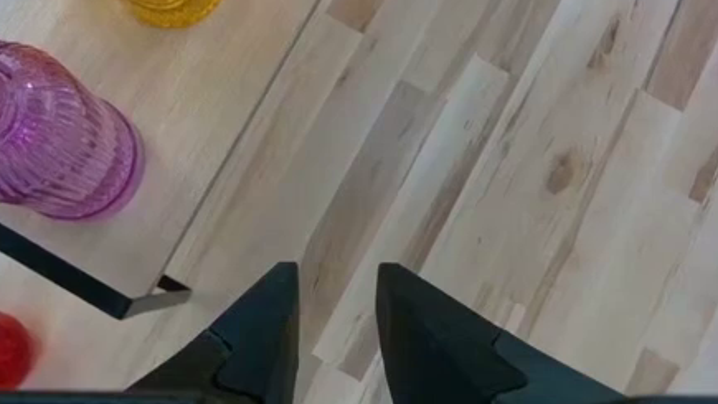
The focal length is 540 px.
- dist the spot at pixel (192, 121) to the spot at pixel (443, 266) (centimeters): 24.0
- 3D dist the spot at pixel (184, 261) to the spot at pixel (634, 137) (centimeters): 38.2
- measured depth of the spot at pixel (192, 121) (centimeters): 27.7
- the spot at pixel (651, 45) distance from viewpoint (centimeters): 48.2
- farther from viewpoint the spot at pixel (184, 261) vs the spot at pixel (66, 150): spot at pixel (184, 261)
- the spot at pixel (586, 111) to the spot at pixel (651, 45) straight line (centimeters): 8.4
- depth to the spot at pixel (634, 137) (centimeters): 46.9
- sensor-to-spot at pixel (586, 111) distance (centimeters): 46.7
